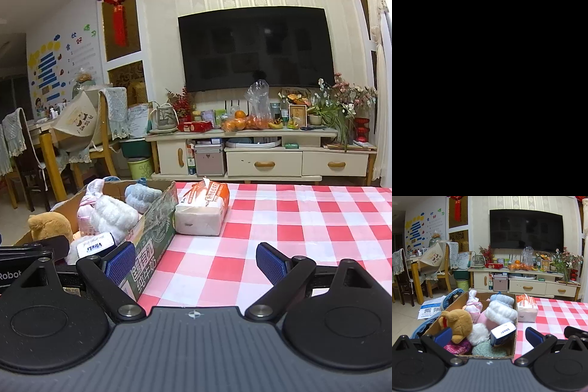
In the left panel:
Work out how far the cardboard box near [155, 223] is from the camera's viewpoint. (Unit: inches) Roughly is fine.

14 in.

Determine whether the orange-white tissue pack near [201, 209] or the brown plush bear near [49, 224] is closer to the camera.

The brown plush bear.

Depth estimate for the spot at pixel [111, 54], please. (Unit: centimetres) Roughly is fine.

165 cm.

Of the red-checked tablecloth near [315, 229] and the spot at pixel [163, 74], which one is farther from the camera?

The spot at pixel [163, 74].

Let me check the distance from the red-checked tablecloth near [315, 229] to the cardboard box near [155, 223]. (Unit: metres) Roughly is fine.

0.31 m.

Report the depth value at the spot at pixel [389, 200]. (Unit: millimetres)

447 mm.

